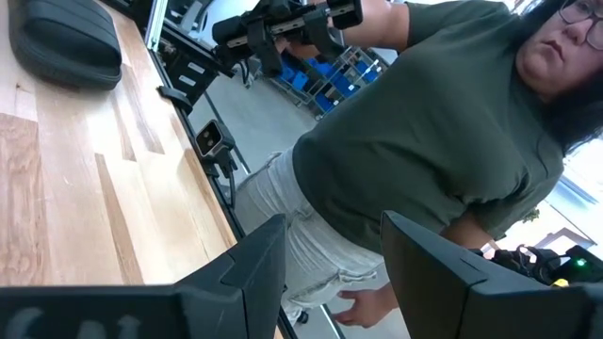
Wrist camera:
If a crop mistakenly cut the part of the wooden board at (111, 217) out of the photo, which half was kept, right or left?

right

Someone directly behind the camera, looking where it looks, wants to face the wooden board at (111, 217). Should they turn right or left?

left

